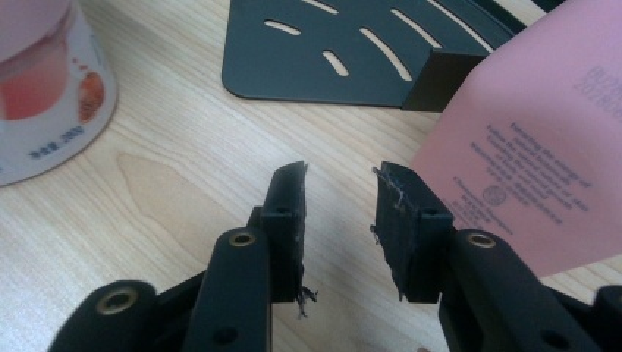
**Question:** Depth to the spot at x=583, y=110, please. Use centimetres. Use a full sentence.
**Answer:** From where the picture was taken, the spot at x=583, y=110 is about 8 centimetres away.

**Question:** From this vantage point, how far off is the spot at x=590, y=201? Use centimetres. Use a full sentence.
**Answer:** From the viewpoint of this photo, the spot at x=590, y=201 is 9 centimetres away.

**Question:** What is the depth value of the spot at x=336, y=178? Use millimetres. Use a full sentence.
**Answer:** The spot at x=336, y=178 appears at a camera distance of 152 millimetres.

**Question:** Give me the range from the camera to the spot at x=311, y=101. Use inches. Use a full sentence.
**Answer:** From where the picture was taken, the spot at x=311, y=101 is about 7 inches away.

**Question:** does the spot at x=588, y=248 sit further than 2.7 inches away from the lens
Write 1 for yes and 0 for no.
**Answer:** 1

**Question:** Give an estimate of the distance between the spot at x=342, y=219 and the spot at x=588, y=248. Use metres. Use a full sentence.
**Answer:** The actual distance between the spot at x=342, y=219 and the spot at x=588, y=248 is close to 0.08 metres.

